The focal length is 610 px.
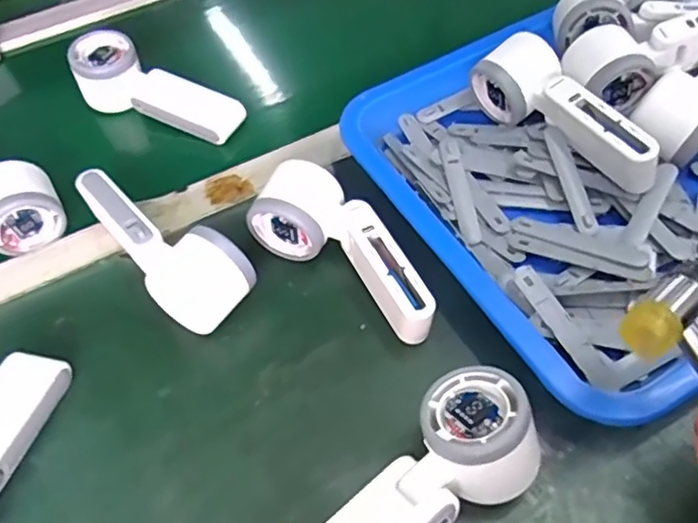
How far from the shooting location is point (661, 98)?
18.23 inches

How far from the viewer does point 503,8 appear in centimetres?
163.0

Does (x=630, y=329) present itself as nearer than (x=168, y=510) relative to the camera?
Yes

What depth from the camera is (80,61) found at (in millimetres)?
557

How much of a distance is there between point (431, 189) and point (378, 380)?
15.7 centimetres

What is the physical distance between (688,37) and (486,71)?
15.0 cm

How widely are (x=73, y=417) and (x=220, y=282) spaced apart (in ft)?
0.424

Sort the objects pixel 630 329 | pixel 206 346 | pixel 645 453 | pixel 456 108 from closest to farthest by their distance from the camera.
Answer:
pixel 630 329 → pixel 645 453 → pixel 206 346 → pixel 456 108

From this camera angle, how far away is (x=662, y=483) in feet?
1.144

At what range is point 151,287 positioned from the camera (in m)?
0.422

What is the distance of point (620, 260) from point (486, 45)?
217mm

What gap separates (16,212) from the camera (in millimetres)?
466

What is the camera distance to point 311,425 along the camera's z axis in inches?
15.34

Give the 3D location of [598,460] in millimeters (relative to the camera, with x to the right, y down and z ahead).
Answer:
(146, 116, 359)

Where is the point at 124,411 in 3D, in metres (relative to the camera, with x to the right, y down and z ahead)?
(-0.146, 0.098, 0.399)

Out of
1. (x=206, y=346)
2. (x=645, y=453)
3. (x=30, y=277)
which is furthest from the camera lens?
(x=30, y=277)

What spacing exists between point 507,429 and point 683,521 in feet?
0.398

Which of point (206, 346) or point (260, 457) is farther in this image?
point (206, 346)

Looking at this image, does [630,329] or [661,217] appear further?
[661,217]

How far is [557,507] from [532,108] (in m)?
0.298

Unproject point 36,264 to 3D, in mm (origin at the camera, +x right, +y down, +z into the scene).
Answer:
(-243, 2, 475)

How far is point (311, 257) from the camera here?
450 millimetres

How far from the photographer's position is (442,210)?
1.511ft
